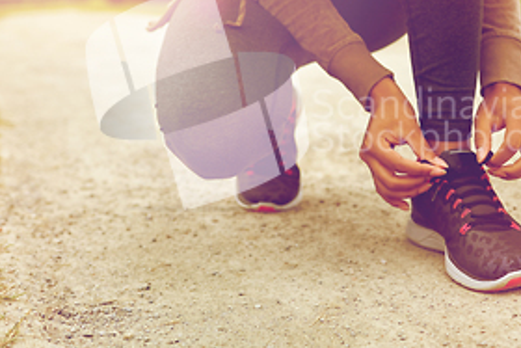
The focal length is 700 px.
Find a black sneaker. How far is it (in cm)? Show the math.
Pixel: (473, 229)
Opposite edges: (434, 181), (520, 285)
Span in pixels = sqrt((520 - 434)^2 + (285 - 181)^2) = 135 px
True span ≈ 15.4 cm
Depth = focal length * true span / span in pixels = 700 * 15.4 / 135 = 79.9 cm
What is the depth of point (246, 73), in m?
0.91
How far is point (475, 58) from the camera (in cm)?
82.0
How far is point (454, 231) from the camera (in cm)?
80.9
